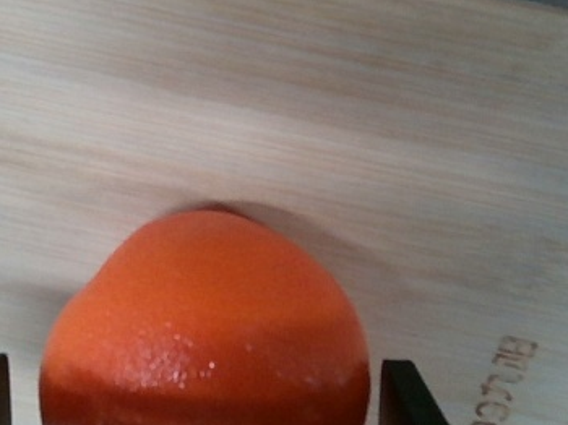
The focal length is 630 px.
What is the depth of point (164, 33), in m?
0.149
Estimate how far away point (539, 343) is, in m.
0.171
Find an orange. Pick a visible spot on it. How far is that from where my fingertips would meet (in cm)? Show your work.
Where the fingertips would meet: at (196, 393), depth ≈ 16.4 cm
Orange: at (203, 370), depth ≈ 12.1 cm
Forward = object depth - fingertip depth = 12.1 - 16.4 = -4.3 cm
Right of the fingertips ≈ 0.4 cm
Down from the fingertips ≈ -2.1 cm
Distance = √(forward² + right² + down²) = √((-4.3)² + 0.4² + (-2.1)²) = 4.8 cm
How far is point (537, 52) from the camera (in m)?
0.144
